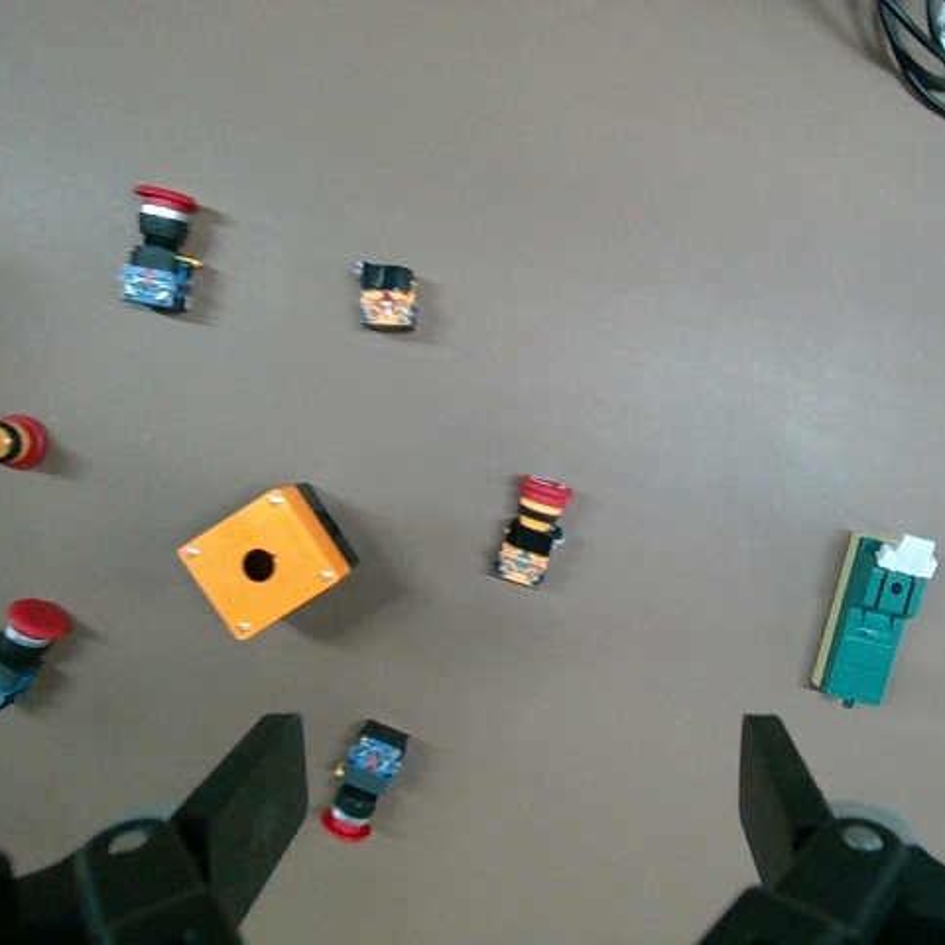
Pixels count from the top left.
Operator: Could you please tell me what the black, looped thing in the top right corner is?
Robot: A coiled cable
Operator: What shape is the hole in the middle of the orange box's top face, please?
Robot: Round
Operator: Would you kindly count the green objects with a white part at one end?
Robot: One
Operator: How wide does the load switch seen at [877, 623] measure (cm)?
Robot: About 5.3 cm
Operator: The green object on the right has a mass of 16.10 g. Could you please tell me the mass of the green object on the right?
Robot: The green object on the right has a mass of 16.10 g.
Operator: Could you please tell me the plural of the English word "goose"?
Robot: Geese
